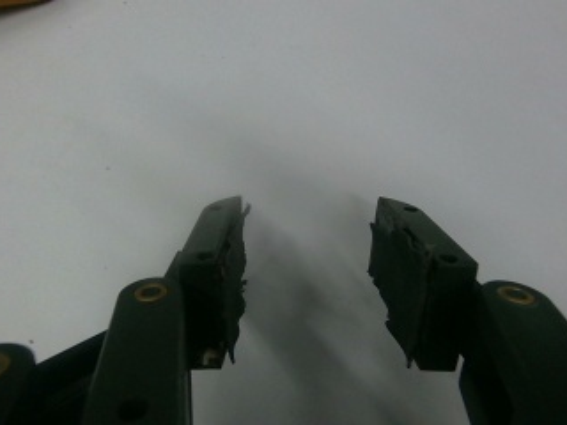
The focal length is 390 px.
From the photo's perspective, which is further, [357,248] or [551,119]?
[551,119]

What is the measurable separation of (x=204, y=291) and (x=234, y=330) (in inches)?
0.57

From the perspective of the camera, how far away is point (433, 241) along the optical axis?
77 mm

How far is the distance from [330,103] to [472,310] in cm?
9.5

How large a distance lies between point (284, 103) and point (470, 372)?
105 millimetres

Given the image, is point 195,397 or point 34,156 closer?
point 195,397

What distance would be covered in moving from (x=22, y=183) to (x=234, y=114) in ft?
0.240

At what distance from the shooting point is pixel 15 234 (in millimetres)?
112

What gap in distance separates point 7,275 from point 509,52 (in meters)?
0.202

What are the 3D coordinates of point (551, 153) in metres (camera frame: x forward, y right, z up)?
(0.143, 0.098, 0.022)

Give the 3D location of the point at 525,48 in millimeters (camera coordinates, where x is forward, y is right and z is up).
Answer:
(166, 103, 70)

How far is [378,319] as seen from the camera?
0.111 m

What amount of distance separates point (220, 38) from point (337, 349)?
12.4cm

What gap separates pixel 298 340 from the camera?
10.7cm

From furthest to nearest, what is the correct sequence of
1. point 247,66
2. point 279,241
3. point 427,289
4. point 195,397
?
1. point 247,66
2. point 279,241
3. point 195,397
4. point 427,289

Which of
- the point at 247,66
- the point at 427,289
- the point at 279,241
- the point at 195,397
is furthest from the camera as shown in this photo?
the point at 247,66

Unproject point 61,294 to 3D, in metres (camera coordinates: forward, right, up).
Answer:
(0.106, -0.063, -0.023)

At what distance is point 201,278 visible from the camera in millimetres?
69

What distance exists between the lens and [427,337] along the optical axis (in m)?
0.073

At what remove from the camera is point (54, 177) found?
0.121 meters

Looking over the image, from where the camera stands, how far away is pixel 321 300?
0.112m

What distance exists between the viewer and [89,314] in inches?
4.11
